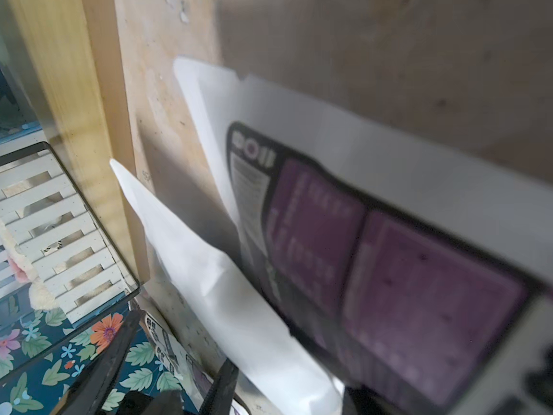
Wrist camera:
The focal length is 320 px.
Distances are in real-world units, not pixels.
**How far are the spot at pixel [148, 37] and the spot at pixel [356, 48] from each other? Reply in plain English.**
Best guess: 7.3 centimeters.

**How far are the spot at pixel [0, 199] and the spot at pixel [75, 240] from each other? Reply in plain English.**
Best guess: 10.9 centimeters.

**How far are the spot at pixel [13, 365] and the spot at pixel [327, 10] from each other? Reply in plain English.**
Best guess: 92.4 centimeters.

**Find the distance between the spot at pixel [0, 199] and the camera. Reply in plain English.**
That's 40.3 centimeters.

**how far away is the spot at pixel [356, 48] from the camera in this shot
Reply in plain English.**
It's roughly 5.4 centimeters from the lens.

